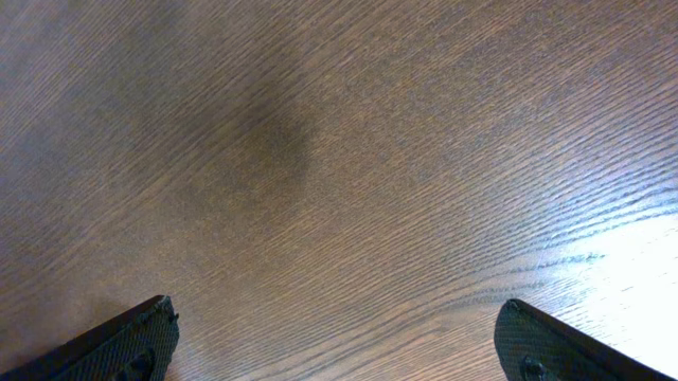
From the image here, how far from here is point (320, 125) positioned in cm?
20.9

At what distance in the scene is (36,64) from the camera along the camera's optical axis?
248mm

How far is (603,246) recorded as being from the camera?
0.607 ft

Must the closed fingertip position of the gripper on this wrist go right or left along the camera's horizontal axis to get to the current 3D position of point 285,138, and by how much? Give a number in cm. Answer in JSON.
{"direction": "left", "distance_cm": 3.1}

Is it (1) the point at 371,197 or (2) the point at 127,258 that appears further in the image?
(2) the point at 127,258

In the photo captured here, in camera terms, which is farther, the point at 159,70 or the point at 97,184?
the point at 97,184

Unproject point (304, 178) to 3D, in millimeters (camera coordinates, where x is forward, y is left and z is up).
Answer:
(216, 20, 7)

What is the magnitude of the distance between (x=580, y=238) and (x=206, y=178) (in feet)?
0.748

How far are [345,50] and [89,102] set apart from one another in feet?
0.615

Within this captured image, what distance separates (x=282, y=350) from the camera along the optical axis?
237 millimetres

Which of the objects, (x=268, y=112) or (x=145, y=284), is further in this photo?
(x=145, y=284)

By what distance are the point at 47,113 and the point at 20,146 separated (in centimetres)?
3.8

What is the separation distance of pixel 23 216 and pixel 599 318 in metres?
0.408

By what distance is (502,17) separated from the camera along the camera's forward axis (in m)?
0.180

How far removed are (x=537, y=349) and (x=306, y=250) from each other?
159mm

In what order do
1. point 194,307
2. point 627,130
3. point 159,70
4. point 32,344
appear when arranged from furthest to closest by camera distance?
1. point 32,344
2. point 194,307
3. point 159,70
4. point 627,130

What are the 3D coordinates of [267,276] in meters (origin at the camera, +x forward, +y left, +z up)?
(0.231, 0.046, -0.059)

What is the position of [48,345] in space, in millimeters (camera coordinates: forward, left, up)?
(286, 241, -131)

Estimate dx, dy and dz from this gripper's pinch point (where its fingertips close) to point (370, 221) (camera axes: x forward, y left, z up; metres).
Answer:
(0.116, -0.021, 0.015)

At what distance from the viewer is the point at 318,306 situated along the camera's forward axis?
0.226m

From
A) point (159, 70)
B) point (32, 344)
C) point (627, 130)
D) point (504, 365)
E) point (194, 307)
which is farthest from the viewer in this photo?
point (32, 344)

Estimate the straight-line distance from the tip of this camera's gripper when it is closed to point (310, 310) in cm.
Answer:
14.2

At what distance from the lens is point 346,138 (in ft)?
0.678

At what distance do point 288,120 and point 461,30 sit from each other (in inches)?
4.33

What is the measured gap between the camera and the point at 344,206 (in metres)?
0.213

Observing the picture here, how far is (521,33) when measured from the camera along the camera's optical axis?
17.9 cm

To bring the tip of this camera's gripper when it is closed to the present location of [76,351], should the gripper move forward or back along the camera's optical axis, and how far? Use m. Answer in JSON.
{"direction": "back", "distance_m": 0.033}
